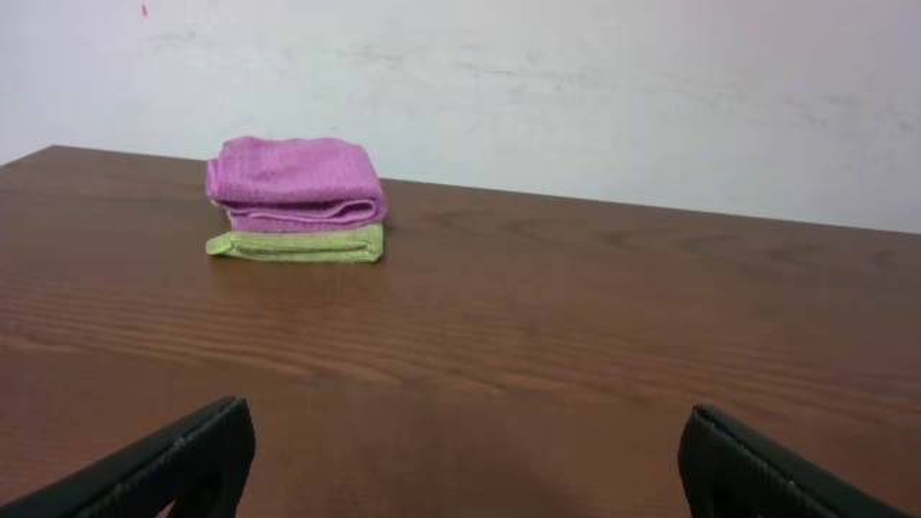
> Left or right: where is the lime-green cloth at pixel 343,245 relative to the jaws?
Left.
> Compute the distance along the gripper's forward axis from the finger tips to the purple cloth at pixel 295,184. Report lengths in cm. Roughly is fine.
About 35 cm.
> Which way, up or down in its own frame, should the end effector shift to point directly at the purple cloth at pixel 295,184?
Down.
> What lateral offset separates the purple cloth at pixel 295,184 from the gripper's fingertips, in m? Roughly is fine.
Left: 0.16 m.
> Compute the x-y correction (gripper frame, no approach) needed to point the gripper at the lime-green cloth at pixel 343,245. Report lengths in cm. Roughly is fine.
Left: 11 cm; down: 11 cm.
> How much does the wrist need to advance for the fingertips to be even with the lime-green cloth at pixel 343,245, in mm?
About 328 mm.
